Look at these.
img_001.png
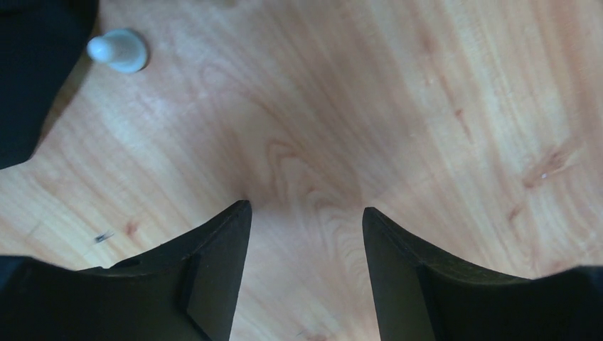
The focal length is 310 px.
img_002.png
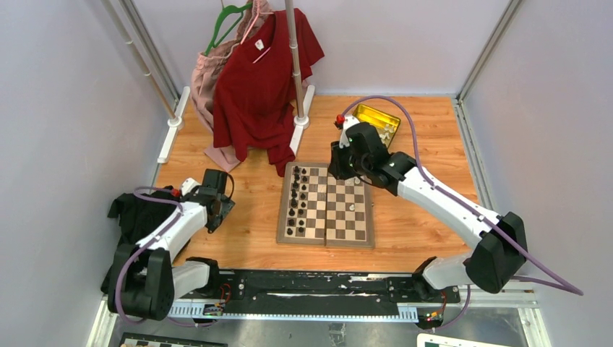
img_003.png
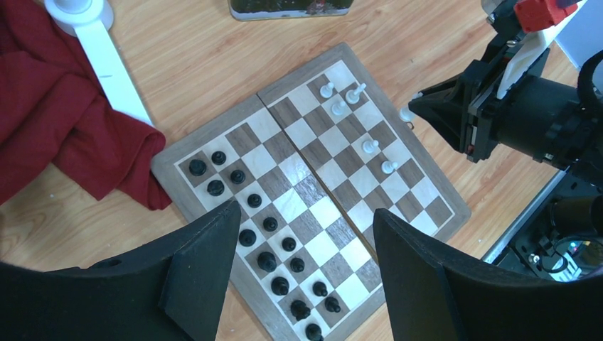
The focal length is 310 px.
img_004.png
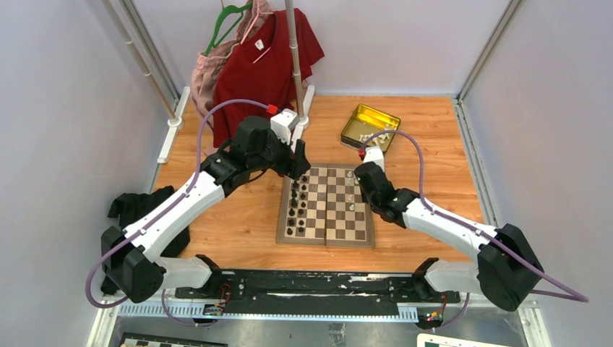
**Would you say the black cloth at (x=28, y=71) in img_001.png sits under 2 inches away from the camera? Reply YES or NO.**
NO.

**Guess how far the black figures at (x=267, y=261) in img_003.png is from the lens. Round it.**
12 inches.

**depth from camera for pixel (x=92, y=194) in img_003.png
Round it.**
12 inches.

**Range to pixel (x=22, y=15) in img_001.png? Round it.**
4 inches.

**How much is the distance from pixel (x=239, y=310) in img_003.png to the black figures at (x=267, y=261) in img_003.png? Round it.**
4 inches.

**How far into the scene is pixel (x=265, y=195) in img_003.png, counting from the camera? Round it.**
14 inches.

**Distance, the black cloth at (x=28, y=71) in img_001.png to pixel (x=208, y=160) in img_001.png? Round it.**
3 inches.

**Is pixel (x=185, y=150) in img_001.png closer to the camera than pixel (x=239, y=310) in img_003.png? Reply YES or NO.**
YES.

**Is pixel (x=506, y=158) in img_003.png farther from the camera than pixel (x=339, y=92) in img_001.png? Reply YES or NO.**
YES.

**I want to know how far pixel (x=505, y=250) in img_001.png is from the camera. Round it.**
7 inches.

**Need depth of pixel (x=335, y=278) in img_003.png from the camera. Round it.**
14 inches.

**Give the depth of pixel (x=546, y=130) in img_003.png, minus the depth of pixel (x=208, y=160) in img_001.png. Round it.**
3 inches.

